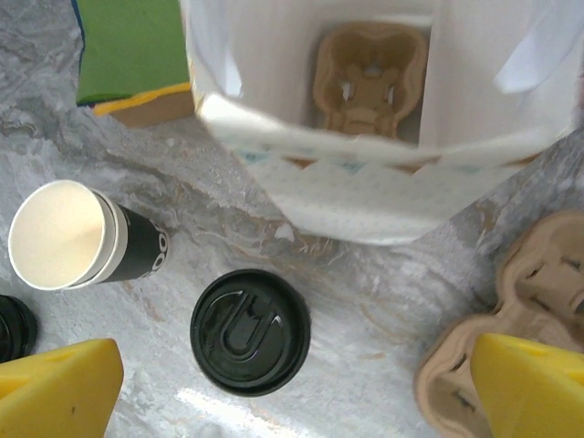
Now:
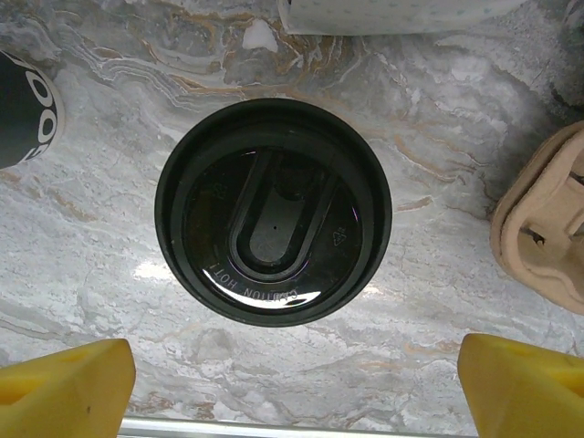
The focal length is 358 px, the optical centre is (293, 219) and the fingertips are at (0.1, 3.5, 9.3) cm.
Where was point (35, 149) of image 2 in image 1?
[148, 272]
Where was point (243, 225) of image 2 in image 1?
[228, 325]
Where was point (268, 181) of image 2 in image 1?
[244, 306]
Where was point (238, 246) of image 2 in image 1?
[223, 336]
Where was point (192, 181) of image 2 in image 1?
[212, 299]
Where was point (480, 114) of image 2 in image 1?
[421, 299]
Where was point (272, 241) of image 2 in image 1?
[240, 337]
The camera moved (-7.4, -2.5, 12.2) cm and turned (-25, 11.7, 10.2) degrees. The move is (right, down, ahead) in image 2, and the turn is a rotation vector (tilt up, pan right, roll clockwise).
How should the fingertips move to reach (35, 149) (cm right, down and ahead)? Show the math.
Match in image 1: (148, 272)
Lens distortion: small, but there's too little parallax to triangulate reliably
Depth: about 20.5 cm
Right of the camera: about -15.0 cm
Down from the camera: about -4.1 cm
From the fingertips = (right, down, depth) - fingertips = (-15.0, -4.1, 20.5) - (0.1, 3.5, 9.3) = (-15.1, -7.6, 11.2) cm
Between the fingers? no
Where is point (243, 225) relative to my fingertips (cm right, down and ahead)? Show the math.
Match in image 1: (228, 325)
Lens distortion: small
Corrected for the turn = (228, 325) rotated by (25, -11.7, -10.2) degrees = (158, 184)
Shift in x = 158 - 243 = -85 px
Pixels from centre = 158 - 293 = -135 px
Depth = (focal length * move right - pixels from centre * move ahead) / shift = (358 * (-7.4) - (-135) * 12.2) / (-85) = (-2649.2 - (-1647)) / (-85) = -1002.2 / (-85) = 11.8 cm
Right of the camera = (x - centre x) * depth / focal length = (243 - 293) * 11.8 / 358 = -1.6 cm
Down from the camera = (y - centre y) * depth / focal length = (225 - 219) * 11.8 / 358 = 0.2 cm
From the fingertips = (right, down, depth) - fingertips = (-1.6, 0.2, 11.8) - (0.1, 3.5, 9.3) = (-1.7, -3.3, 2.5) cm
Between the fingers? no
